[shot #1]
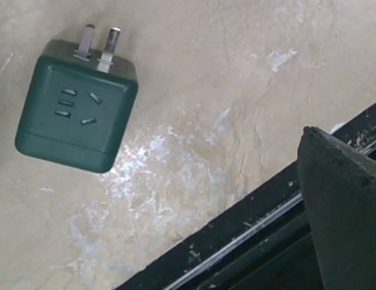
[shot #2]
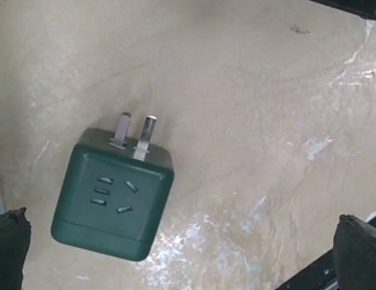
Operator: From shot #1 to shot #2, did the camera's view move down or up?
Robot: Up
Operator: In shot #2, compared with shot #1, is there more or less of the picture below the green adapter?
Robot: Less
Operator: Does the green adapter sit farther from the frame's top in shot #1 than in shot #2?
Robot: No
